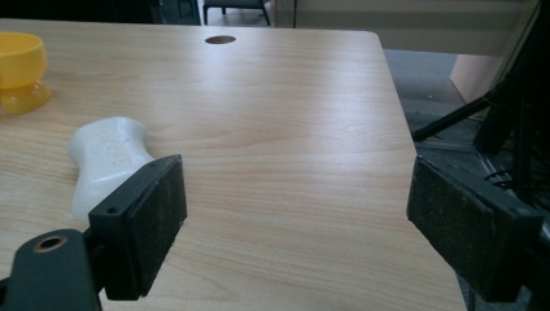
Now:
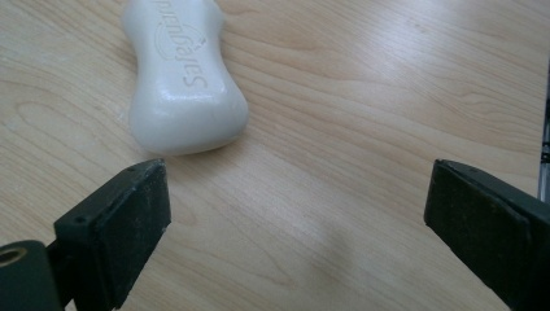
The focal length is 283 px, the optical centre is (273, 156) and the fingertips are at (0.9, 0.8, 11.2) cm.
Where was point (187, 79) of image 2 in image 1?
[115, 162]
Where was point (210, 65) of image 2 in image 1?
[134, 152]
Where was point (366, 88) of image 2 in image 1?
[269, 145]
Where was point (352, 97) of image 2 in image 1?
[259, 153]
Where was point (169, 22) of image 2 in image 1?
[101, 136]
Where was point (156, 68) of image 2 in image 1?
[91, 163]
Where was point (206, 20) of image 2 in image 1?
[130, 129]
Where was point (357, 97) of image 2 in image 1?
[263, 152]
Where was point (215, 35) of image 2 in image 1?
[138, 136]
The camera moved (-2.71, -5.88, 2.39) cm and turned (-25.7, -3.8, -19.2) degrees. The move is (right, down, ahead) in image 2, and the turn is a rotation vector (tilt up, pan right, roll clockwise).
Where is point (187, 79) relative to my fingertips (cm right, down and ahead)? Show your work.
Match in image 1: (115, 162)
Lens distortion: small
With the camera's turn undone = (115, 162) rotated by (25.7, 3.8, 19.2) degrees = (149, -26)
Parallax in y = -26 - 79 = -105 px
Pixels from centre = -26 - 156 = -182 px
Depth = (focal length × move down - pixels from centre × move ahead) / parallax = (283 × (-5.88) - (-182) × 2.39) / (-105) = (-1664.04 - (-434.98)) / (-105) = -1229.06 / (-105) = 11.7 cm
Right of the camera = (x - centre x) × depth / focal length = (187 - 273) × 11.7 / 283 = -3.6 cm
Down from the camera = (y - centre y) × depth / focal length = (79 - 156) × 11.7 / 283 = -3.2 cm
Offset = (right, down, depth) - fingertips = (-3.6, -3.2, 11.7) - (0.9, 0.8, 11.2) = (-4.5, -4.0, 0.5) cm
Would closing now pinch that exact spot? no
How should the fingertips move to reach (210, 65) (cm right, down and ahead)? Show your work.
Match in image 1: (134, 152)
Lens distortion: small
With the camera's turn undone = (134, 152) rotated by (25.7, 3.8, 19.2) degrees = (170, -32)
Parallax in y = -32 - 65 = -97 px
Pixels from centre = -32 - 156 = -188 px
Depth = (focal length × move down - pixels from centre × move ahead) / parallax = (283 × (-5.88) - (-188) × 2.39) / (-97) = (-1664.04 - (-449.32)) / (-97) = -1214.72 / (-97) = 12.5 cm
Right of the camera = (x - centre x) × depth / focal length = (210 - 273) × 12.5 / 283 = -2.8 cm
Down from the camera = (y - centre y) × depth / focal length = (65 - 156) × 12.5 / 283 = -4.0 cm
Offset = (right, down, depth) - fingertips = (-2.8, -4.0, 12.5) - (0.9, 0.8, 11.2) = (-3.7, -4.8, 1.3) cm
Would closing now pinch that exact spot? no
